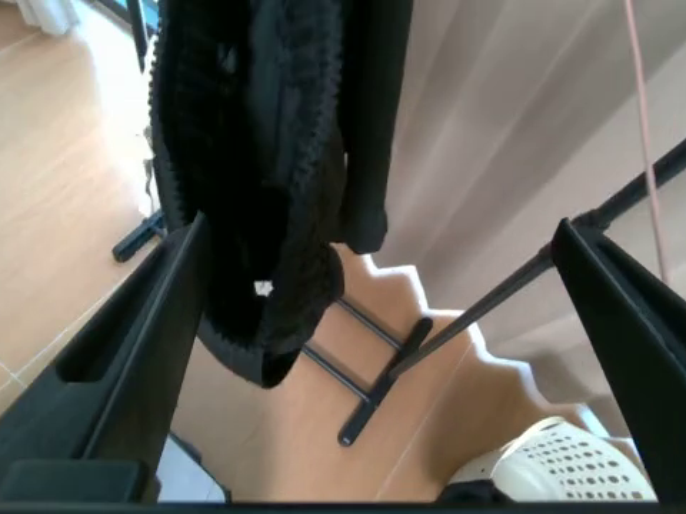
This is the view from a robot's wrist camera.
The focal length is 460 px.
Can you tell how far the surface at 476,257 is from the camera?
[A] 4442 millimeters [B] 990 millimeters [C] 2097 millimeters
B
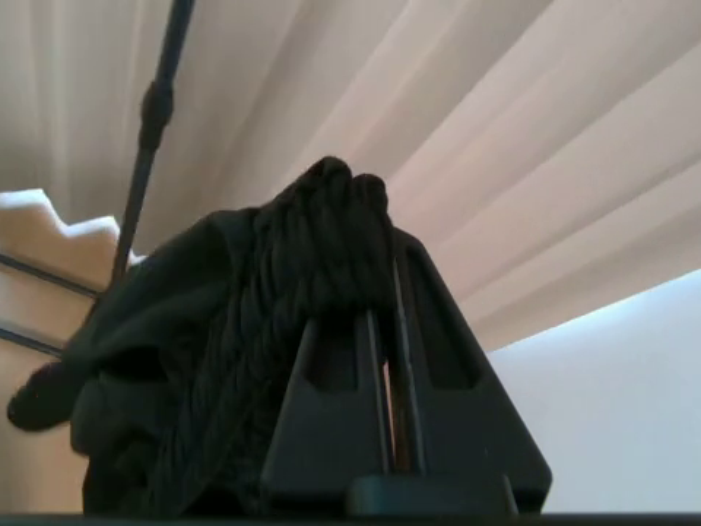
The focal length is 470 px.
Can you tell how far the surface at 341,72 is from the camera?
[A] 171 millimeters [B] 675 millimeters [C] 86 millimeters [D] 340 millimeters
B
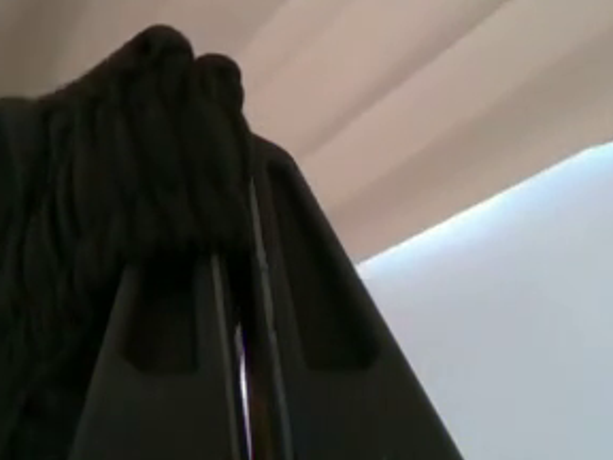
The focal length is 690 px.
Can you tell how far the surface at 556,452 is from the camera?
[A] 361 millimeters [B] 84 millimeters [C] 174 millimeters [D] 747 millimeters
D
